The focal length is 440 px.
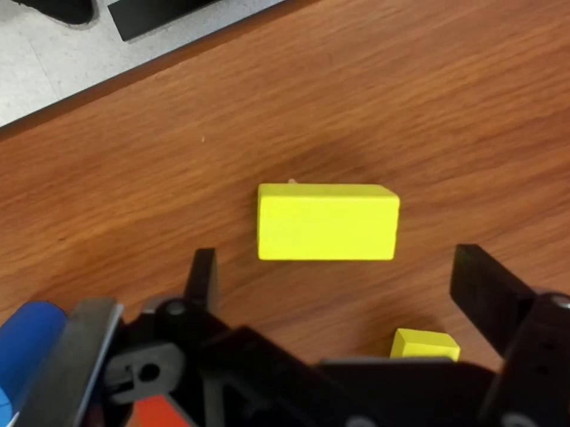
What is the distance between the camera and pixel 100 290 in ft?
0.739

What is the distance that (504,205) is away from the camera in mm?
227

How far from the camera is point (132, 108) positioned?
0.656 ft

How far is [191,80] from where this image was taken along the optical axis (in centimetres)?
19.8

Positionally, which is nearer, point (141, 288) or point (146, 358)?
point (146, 358)

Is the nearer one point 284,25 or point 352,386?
point 352,386

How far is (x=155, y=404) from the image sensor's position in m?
0.222

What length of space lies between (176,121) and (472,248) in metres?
0.138

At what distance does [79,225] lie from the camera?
8.45 inches

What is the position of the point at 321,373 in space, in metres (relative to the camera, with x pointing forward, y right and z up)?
(0.087, 0.007, -0.032)

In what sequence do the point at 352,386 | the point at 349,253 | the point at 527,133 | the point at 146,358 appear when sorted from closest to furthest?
the point at 352,386 → the point at 146,358 → the point at 349,253 → the point at 527,133

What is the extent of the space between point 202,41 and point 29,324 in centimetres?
16.0

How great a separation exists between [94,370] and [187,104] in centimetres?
14.1

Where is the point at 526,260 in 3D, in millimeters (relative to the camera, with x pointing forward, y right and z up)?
(236, 127, -25)

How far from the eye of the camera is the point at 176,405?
10.9cm

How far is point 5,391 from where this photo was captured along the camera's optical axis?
176mm

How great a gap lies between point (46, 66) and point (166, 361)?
981 millimetres

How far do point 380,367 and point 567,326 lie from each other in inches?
1.92

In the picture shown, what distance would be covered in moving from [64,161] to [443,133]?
0.183 metres

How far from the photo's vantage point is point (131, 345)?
0.351ft

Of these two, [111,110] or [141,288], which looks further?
[141,288]

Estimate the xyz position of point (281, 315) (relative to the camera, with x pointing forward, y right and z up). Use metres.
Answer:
(0.237, -0.002, -0.056)

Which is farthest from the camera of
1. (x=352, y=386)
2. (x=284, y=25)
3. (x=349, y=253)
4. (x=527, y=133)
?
(x=527, y=133)
